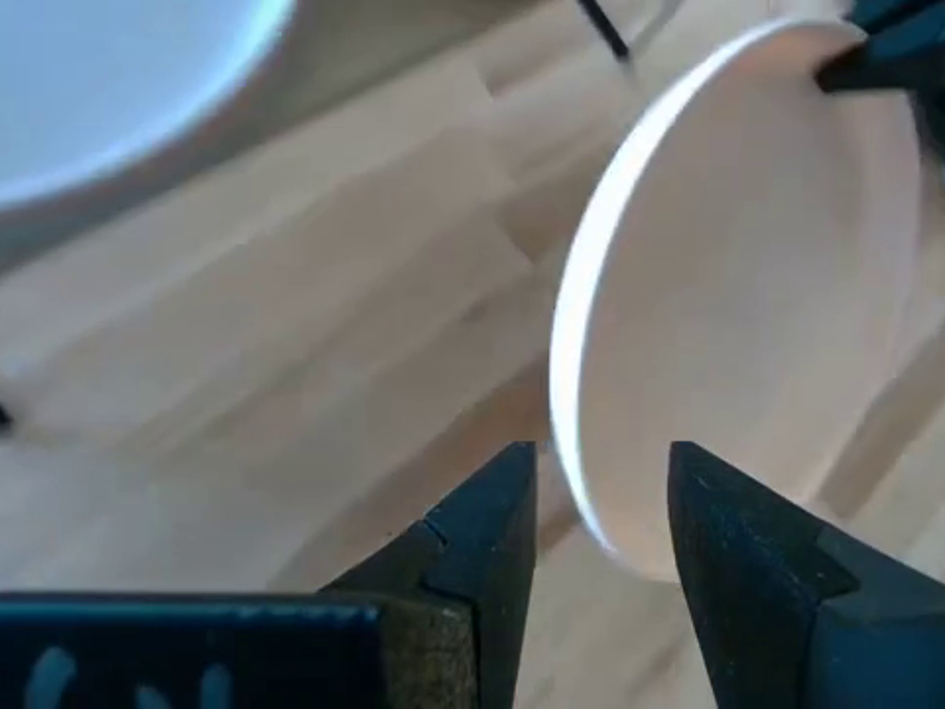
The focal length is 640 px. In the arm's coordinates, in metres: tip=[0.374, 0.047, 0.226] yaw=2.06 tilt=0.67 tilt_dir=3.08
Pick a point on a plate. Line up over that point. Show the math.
Plate: pixel (747, 296)
Spot straight below the gripper: (398, 487)
Error right in the picture ≈ 0.093 m
Error up in the picture ≈ 0.065 m
Picture right, in the arm's axes = (cos(yaw), sin(yaw)) = (cos(2.06), sin(2.06)) = (-0.470, 0.883)
Picture up, in the arm's axes = (-sin(yaw), cos(yaw)) = (-0.883, -0.470)
Move = error right × picture right + error up × picture up = 0.093 × (-0.470, 0.883) + 0.065 × (-0.883, -0.470) = (-0.101, 0.052) m
Target = tip + move = (0.374, 0.047) + (-0.101, 0.052) = (0.273, 0.099) m
Length of the move = √((-0.101)² + 0.052²) = 0.114 m
Lined up before the move (within 0.02 m)? 0.114 ≥ 0.02, so no
